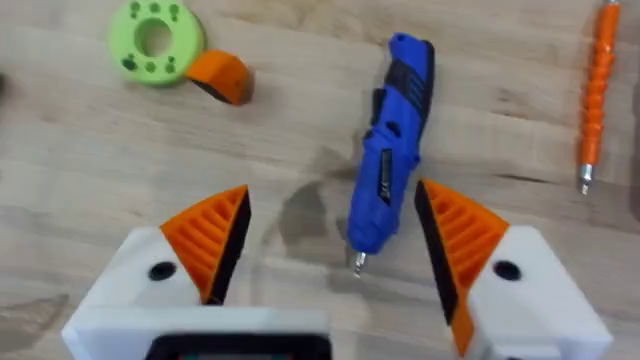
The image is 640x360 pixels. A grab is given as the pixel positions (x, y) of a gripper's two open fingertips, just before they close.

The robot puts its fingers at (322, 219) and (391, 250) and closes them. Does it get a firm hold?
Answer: No

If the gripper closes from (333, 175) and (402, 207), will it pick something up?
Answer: No

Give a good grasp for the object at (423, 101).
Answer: [[351, 138], [430, 153]]

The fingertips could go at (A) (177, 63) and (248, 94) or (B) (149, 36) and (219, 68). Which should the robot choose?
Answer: A

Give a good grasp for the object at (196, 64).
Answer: [[178, 55], [251, 88]]

